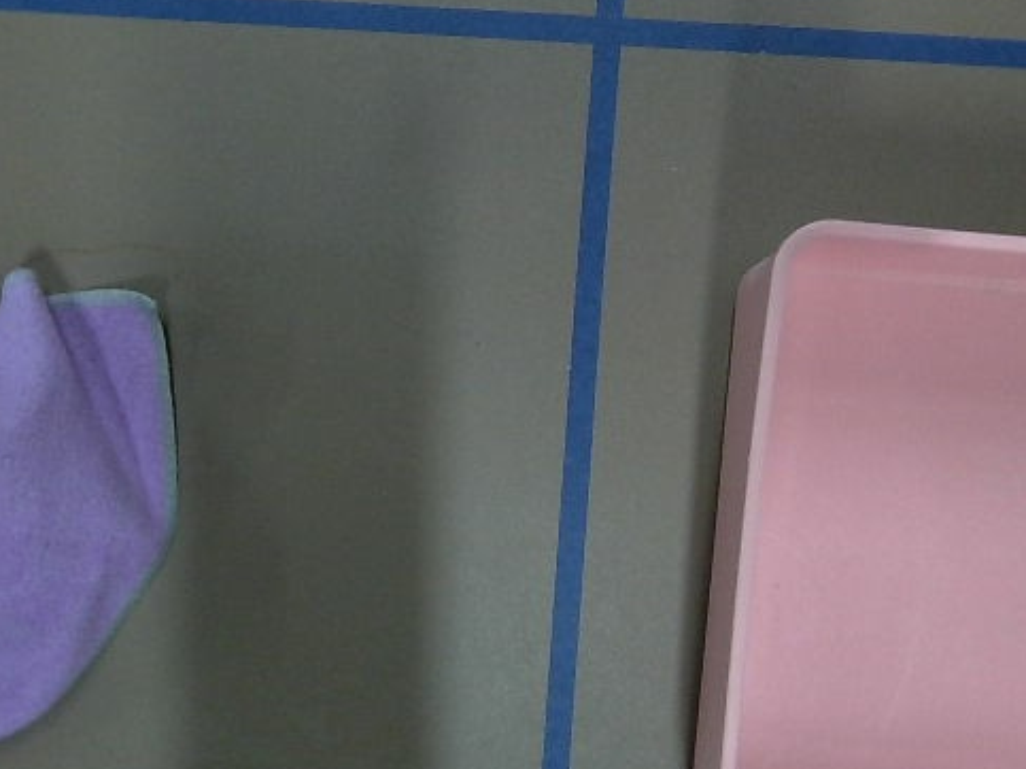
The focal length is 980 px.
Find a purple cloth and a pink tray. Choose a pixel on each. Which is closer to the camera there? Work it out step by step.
Purple cloth: at (11, 468), depth ≈ 32.0 cm
Pink tray: at (956, 595), depth ≈ 35.5 cm
Compare the depths: 32.0 < 35.5
Closer: purple cloth
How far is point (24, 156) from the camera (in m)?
0.367
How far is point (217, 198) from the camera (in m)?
0.364
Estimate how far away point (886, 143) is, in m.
0.353
